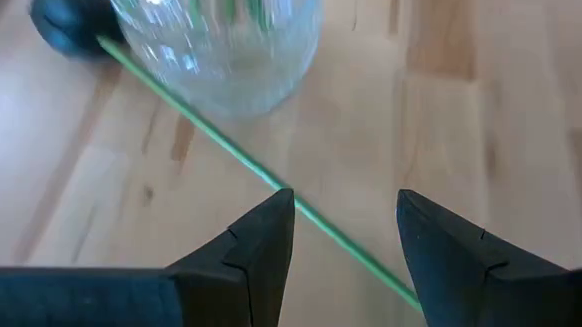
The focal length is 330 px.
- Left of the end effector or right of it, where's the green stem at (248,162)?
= left
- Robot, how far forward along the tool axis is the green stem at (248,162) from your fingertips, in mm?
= 35
